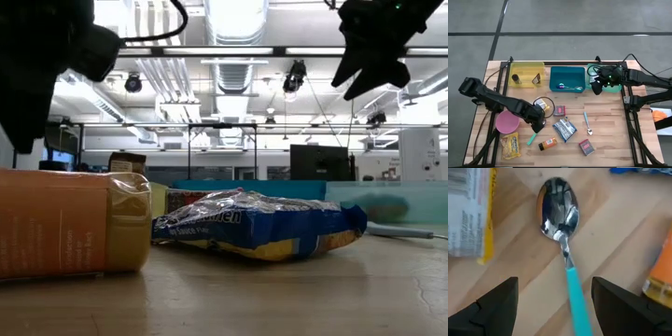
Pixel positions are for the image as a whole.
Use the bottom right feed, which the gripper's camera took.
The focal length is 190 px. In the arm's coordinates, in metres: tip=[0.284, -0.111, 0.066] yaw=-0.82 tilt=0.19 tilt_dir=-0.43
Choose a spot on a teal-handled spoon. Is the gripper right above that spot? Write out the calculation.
Teal-handled spoon: pixel (564, 248)
Where the gripper would land: (535, 248)
Error right in the picture ≈ 0.028 m
Error up in the picture ≈ 0.000 m
Picture right, in the arm's axes = (cos(yaw), sin(yaw)) = (cos(-0.82), sin(-0.82)) = (0.682, -0.731)
Picture up, in the arm's axes = (-sin(yaw), cos(yaw)) = (0.731, 0.682)
Move = error right · picture right + error up · picture up = 0.028 · (0.682, -0.731) + 0.000 · (0.731, 0.682) = (0.019, -0.020) m
Target = tip + move = (0.284, -0.111) + (0.019, -0.020) = (0.303, -0.131) m
Length of the move = √(0.019² + (-0.020)²) = 0.028 m
Lined up (within 0.02 m)? 0.028 ≥ 0.02, so no
